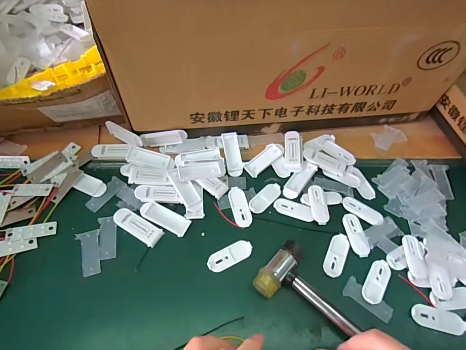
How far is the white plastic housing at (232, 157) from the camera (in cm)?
36.9
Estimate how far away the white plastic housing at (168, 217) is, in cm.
32.0
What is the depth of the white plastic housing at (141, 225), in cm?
31.4
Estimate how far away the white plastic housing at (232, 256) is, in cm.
30.4
